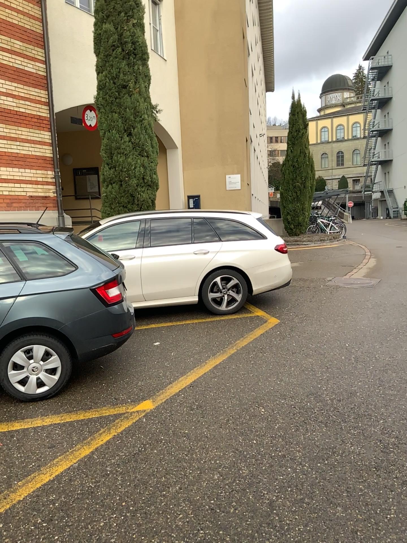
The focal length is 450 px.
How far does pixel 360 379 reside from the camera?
13.0 ft

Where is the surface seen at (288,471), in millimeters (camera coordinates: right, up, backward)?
(513, -1228, -2699)

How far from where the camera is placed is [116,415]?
11.4 feet

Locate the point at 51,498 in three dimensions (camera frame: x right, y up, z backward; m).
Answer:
(-0.85, -1.31, -2.54)

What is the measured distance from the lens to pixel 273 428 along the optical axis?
3191 millimetres

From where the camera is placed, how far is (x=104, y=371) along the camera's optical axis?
4406 mm

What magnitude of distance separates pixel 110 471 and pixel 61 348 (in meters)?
1.32

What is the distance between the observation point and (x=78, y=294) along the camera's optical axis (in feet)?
12.6

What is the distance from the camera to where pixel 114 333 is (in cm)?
411

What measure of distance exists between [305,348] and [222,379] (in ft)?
3.68

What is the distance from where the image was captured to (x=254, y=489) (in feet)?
8.33

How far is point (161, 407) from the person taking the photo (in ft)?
11.8

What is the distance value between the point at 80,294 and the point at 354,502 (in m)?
2.55

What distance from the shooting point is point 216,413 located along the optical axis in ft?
11.3

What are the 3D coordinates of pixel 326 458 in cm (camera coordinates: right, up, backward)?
(77, -120, -281)

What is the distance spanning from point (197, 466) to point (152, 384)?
1.35m

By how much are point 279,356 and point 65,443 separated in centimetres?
227
